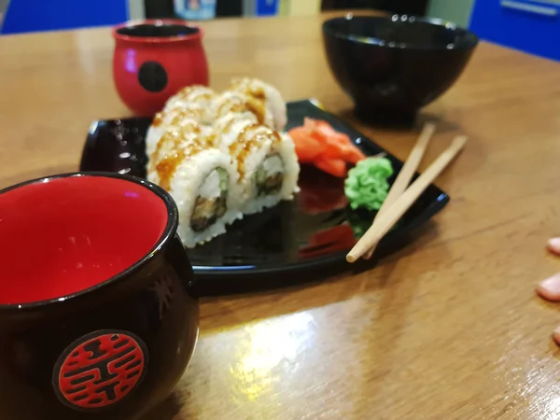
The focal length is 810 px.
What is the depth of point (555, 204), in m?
0.494
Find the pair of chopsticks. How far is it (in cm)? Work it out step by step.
Location: (404, 193)
Endpoints: (352, 260), (458, 135)
Span in pixels = √((458 − 352)² + (260 − 135)²) = 164 px
Physical span ≈ 9.5 cm
Distance = focal length × physical span ÷ span in pixels = 810 × 9.5 ÷ 164 = 46.9 cm
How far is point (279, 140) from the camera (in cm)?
48.6
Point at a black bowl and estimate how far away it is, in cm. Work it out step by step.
Location: (396, 62)
Endpoints: (329, 63), (469, 58)
Span in pixels = √((469 − 329)² + (63 − 58)²) = 140 px
Physical span ≈ 10.1 cm
Distance = focal length × physical span ÷ span in pixels = 810 × 10.1 ÷ 140 = 58.4 cm
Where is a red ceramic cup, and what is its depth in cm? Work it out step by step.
Location: (157, 62)
Endpoints: (117, 91), (201, 30)
Span in pixels = √((201 − 117)² + (91 − 30)²) = 104 px
Physical span ≈ 7.3 cm
Distance = focal length × physical span ÷ span in pixels = 810 × 7.3 ÷ 104 = 56.9 cm
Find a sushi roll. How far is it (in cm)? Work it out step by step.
Location: (197, 182)
Endpoints: (176, 128), (217, 235)
Span in pixels = √((217 − 176)² + (235 − 128)²) = 115 px
Physical span ≈ 6.5 cm
Distance = focal length × physical span ÷ span in pixels = 810 × 6.5 ÷ 115 = 45.8 cm
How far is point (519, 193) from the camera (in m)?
0.506
